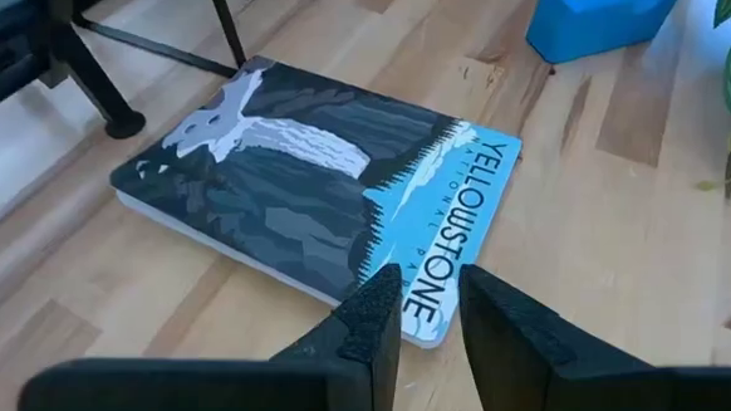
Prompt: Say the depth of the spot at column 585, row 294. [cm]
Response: 23.0 cm from the camera.

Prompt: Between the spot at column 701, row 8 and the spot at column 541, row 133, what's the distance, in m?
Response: Approximately 0.246 m.

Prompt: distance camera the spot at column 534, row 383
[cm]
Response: Around 6.0 cm.

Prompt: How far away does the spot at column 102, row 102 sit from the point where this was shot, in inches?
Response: It's 11.9 in away.

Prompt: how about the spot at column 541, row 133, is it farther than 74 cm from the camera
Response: No

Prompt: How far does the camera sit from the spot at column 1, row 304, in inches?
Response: About 9.5 in.

